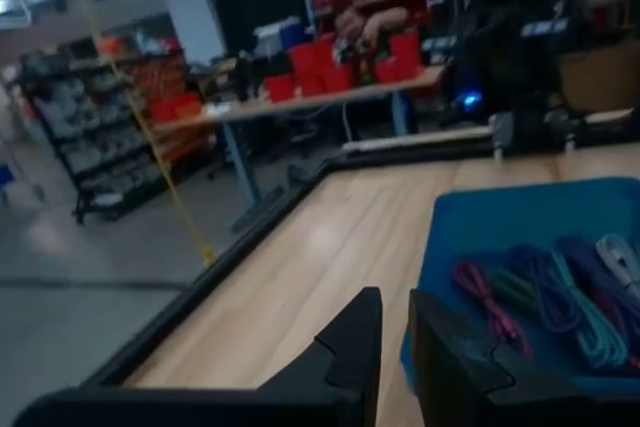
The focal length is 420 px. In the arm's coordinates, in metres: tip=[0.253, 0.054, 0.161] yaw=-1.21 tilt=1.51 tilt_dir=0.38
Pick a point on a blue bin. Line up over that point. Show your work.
Blue bin: pixel (485, 220)
Spot straight below the gripper: below the image
Error right in the image ≈ 0.090 m
Error up in the image ≈ 0.297 m
Image right, in the arm's axes = (cos(yaw), sin(yaw)) = (cos(-1.21), sin(-1.21)) = (0.353, -0.936)
Image up, in the arm's axes = (-sin(yaw), cos(yaw)) = (0.936, 0.353)
Move = error right × image right + error up × image up = 0.090 × (0.353, -0.936) + 0.297 × (0.936, 0.353) = (0.310, 0.021) m
Target = tip + move = (0.253, 0.054) + (0.310, 0.021) = (0.563, 0.075) m
Length of the move = √(0.310² + 0.021²) = 0.311 m
Already lined up (within 0.02 m)? 0.311 ≥ 0.02, so no
